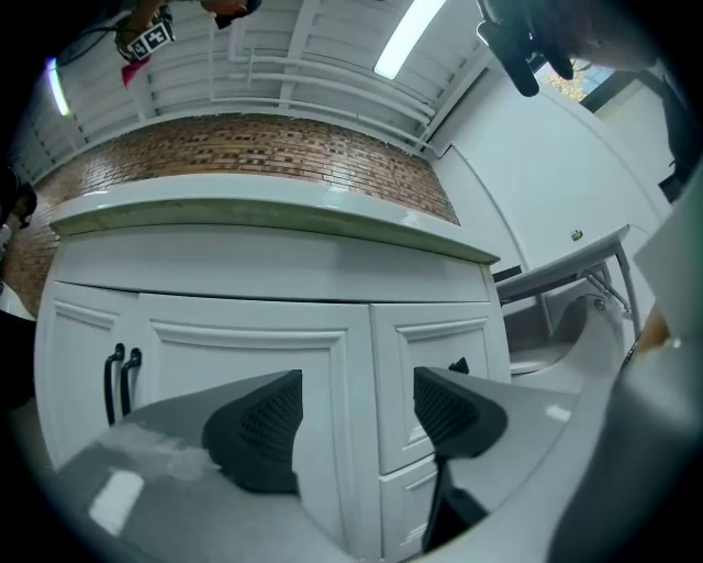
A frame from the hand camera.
How far is pixel [412, 284] from me, looking through this camera? Roughly is fine. Answer in a sentence.
Answer: It's roughly 0.23 metres from the lens.
How far is pixel [441, 334] from me, looking through this camera? Roughly is fine. Tell me briefly.
Answer: Roughly 0.23 metres from the viewpoint.
Where along the depth axis is pixel [393, 371], counting from the camera? Roughly is fine. Answer in a sentence.
Answer: It's 0.18 metres away.
Depth estimate for pixel [409, 180], please. Roughly is fine. Tell me briefly.
Answer: Looks like 1.22 metres.
Report the depth value at pixel [270, 351]. Roughly is fine. Tell me briefly.
Answer: Roughly 0.15 metres.
So how far away from us is pixel [272, 186] in this picture? Roughly is fine. Tell me briefly.
Answer: 0.16 metres, roughly.
Estimate how far from the lens pixel [324, 386] is. Roughly is fine. Tell me briefly.
Answer: Maybe 0.16 metres.
